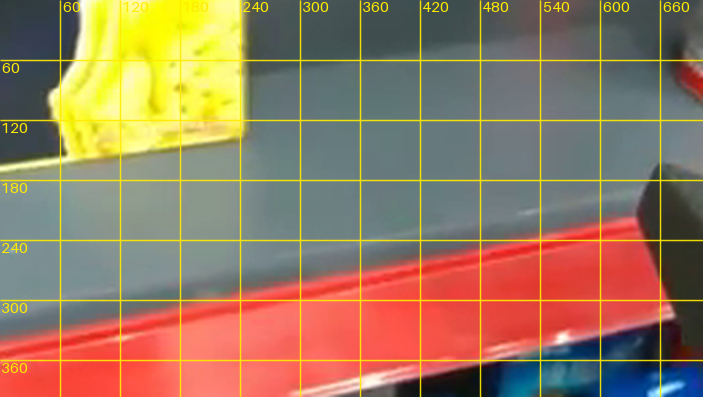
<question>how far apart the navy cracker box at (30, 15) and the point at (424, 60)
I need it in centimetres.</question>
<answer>about 19.0 cm</answer>
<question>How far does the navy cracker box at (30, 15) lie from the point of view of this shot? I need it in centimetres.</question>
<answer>about 29.1 cm</answer>
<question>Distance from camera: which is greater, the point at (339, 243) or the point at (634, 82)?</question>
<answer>the point at (634, 82)</answer>
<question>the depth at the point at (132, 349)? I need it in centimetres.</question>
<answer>about 27.5 cm</answer>
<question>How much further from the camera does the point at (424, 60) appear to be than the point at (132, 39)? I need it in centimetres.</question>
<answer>about 10.8 cm</answer>
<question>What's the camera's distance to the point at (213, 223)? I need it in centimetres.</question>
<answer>about 31.1 cm</answer>
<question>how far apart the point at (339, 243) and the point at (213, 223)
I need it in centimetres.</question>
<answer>about 4.5 cm</answer>
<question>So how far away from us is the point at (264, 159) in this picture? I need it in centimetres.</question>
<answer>about 34.6 cm</answer>
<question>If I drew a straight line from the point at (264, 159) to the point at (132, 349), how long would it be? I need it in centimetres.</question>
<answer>about 10.2 cm</answer>
